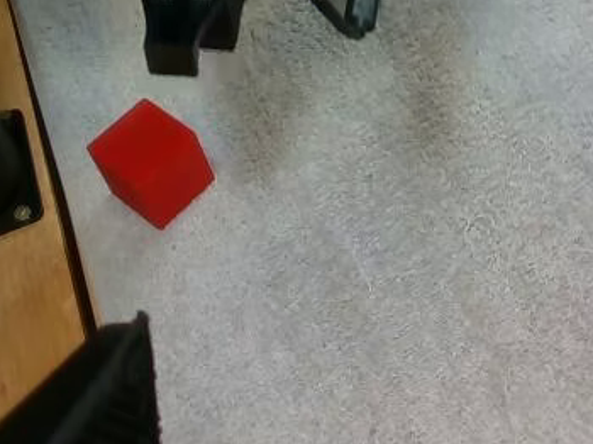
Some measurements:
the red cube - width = 5.3cm
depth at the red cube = 48.6cm
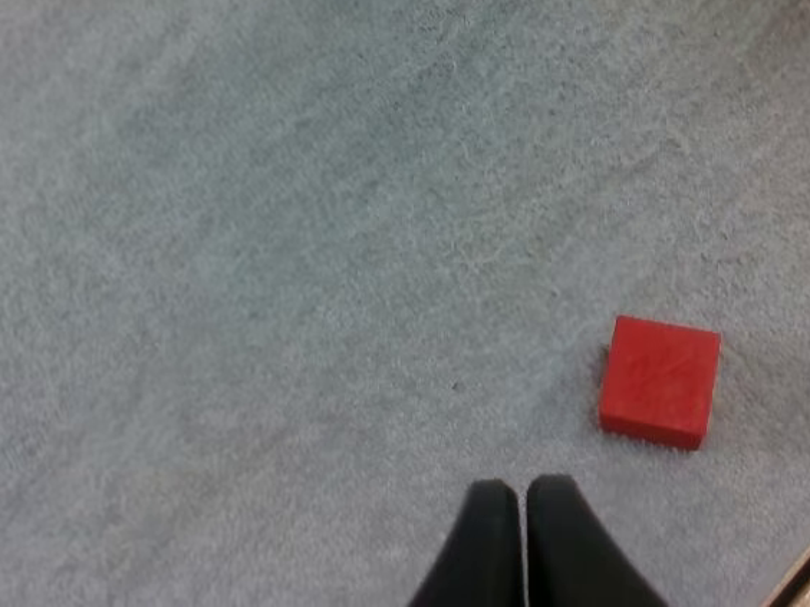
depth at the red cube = 32.4cm
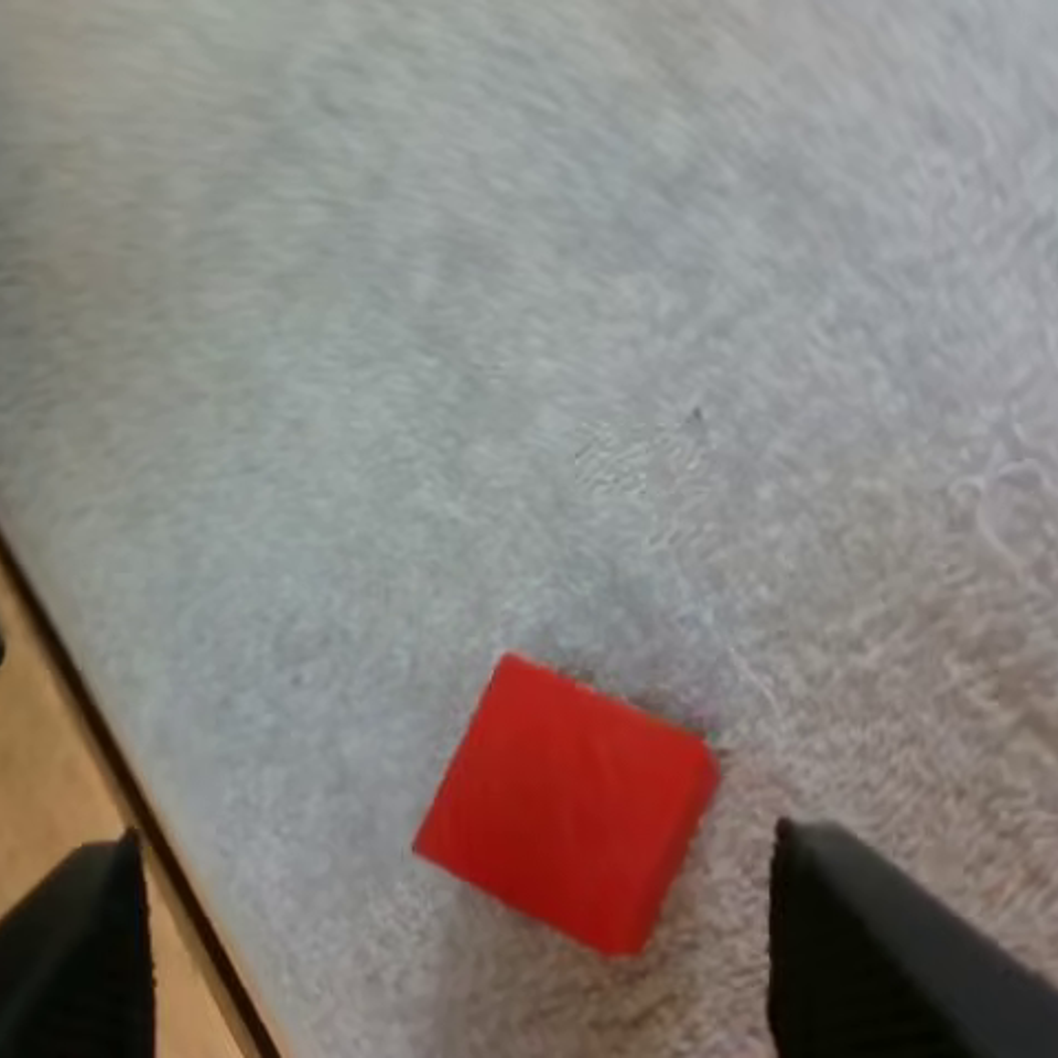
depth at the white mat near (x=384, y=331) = 30.0cm
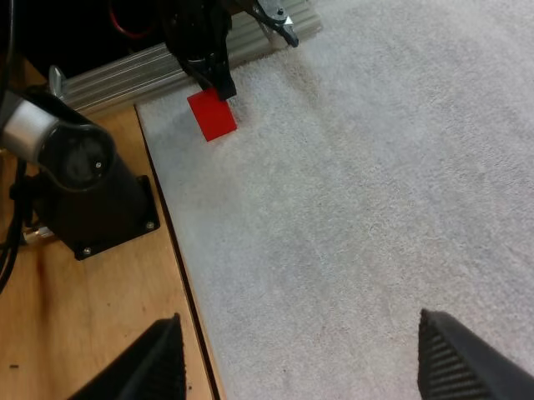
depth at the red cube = 56.5cm
